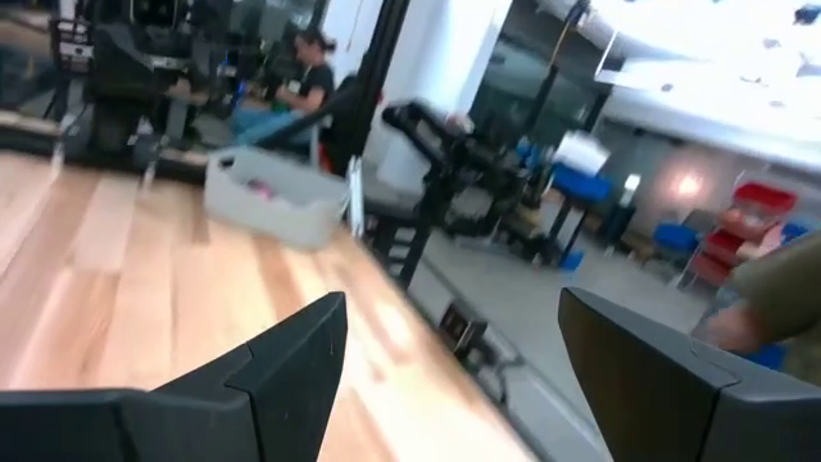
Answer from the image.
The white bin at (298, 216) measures 0.187 m across.
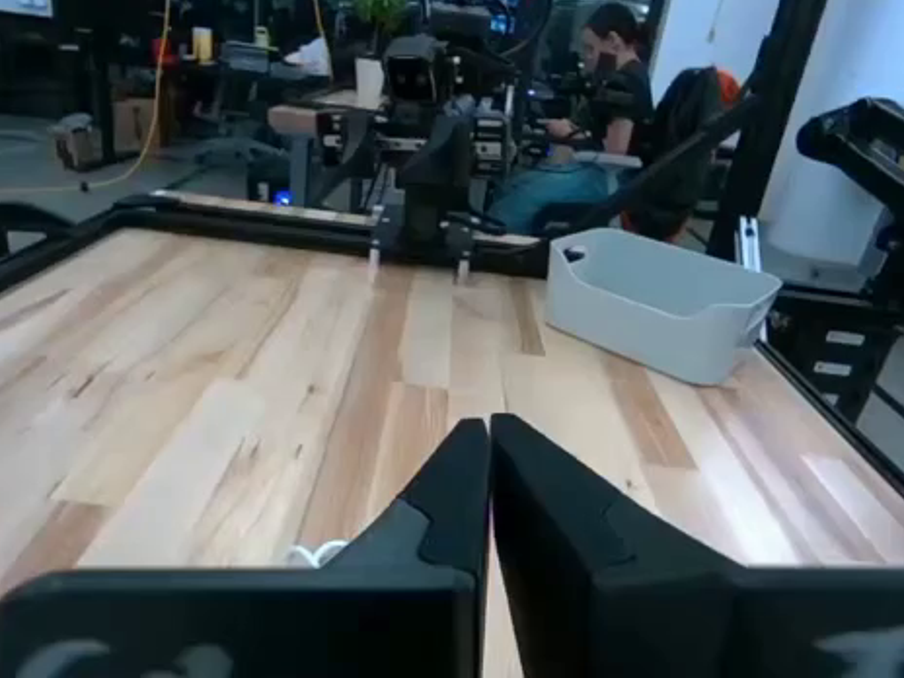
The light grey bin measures 0.191 m across.
